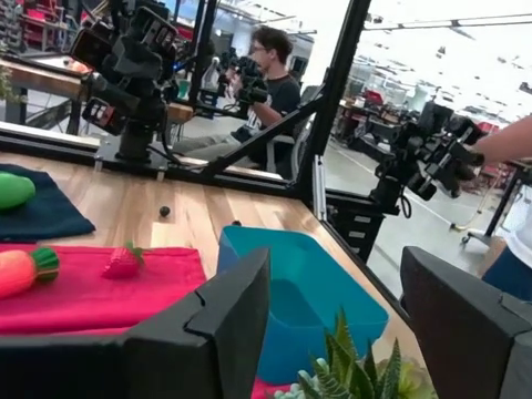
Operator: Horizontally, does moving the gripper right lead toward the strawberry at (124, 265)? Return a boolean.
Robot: False
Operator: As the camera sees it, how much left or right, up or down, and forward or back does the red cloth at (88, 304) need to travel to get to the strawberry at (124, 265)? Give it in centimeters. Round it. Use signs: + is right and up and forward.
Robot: (1, 3, 5)
